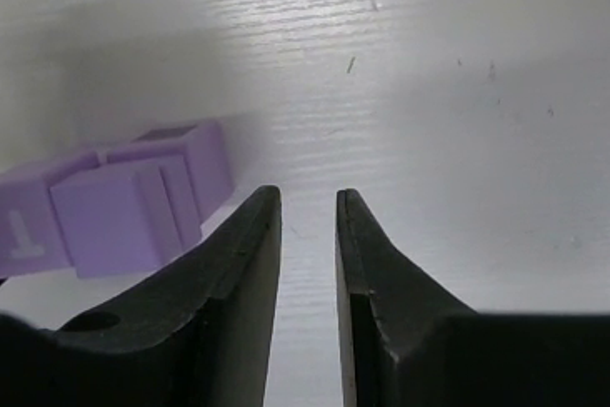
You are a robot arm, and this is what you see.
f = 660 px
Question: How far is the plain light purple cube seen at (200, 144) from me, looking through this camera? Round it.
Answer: 22 centimeters

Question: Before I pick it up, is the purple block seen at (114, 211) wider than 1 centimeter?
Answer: yes

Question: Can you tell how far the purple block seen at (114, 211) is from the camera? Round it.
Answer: 19 centimeters

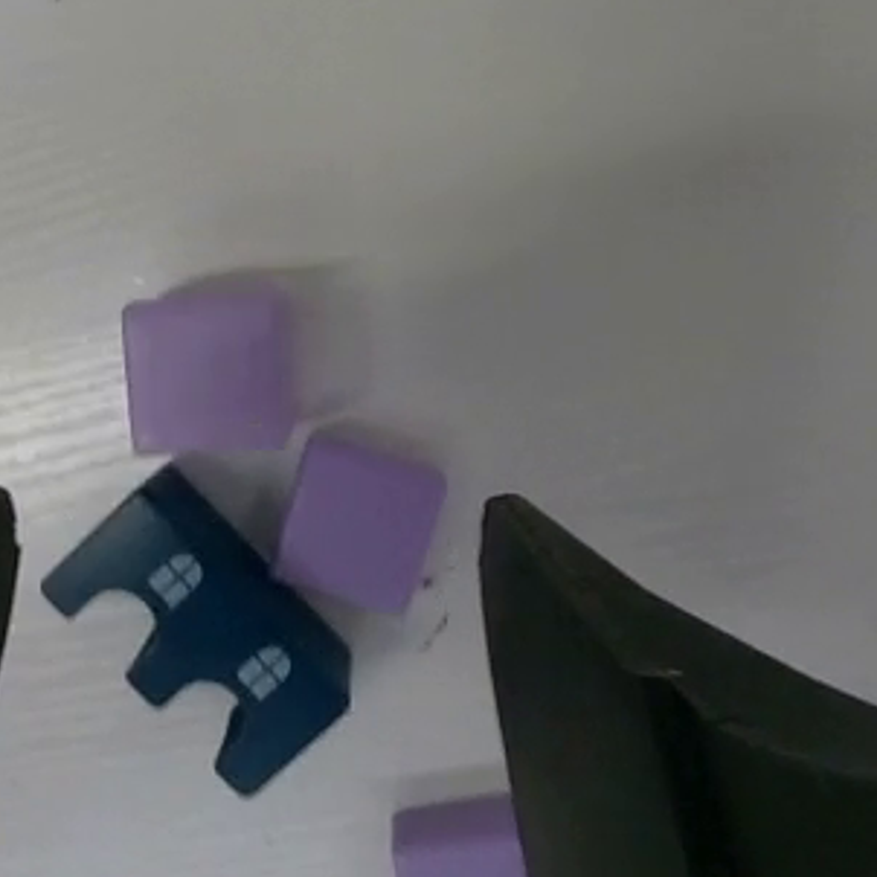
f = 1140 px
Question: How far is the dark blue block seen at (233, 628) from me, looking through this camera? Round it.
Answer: 22 centimeters

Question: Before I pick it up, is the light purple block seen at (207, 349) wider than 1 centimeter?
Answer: yes

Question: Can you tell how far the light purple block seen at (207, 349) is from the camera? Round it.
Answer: 21 centimeters

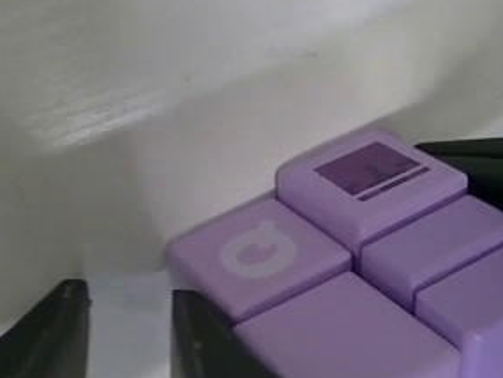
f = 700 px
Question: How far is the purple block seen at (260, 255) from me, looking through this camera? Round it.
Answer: 15 centimeters

